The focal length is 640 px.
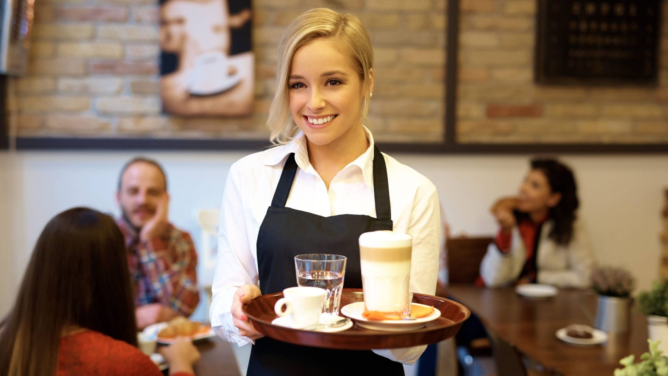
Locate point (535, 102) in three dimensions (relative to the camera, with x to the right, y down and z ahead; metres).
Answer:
(1.24, -0.52, 3.92)

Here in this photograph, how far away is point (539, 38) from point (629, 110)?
764mm

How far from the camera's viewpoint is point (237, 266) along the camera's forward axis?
4.72 feet

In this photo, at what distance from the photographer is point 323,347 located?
114 centimetres

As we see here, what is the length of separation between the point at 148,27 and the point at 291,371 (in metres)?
2.72

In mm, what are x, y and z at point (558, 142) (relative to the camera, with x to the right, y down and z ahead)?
(1392, -284, 3959)

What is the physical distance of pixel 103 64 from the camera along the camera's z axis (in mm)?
3584

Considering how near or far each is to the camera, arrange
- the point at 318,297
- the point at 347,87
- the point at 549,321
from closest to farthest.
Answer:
the point at 318,297 → the point at 347,87 → the point at 549,321

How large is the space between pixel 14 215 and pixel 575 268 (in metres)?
3.15

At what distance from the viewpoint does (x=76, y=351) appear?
5.33ft

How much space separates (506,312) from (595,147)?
66.9 inches

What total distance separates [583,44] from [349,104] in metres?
2.98

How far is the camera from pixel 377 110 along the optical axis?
149 inches

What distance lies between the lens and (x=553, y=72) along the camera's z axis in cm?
388

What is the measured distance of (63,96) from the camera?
357 cm

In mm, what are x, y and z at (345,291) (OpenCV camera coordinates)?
(25, 218, 1347)

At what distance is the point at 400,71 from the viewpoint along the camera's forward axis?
149 inches

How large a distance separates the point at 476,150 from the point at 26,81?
261 cm

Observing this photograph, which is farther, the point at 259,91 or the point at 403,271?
the point at 259,91

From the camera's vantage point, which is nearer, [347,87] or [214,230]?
[347,87]

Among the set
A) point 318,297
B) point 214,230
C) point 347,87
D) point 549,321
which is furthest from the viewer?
point 214,230

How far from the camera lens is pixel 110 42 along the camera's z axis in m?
3.58

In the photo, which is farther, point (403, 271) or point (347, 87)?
point (347, 87)
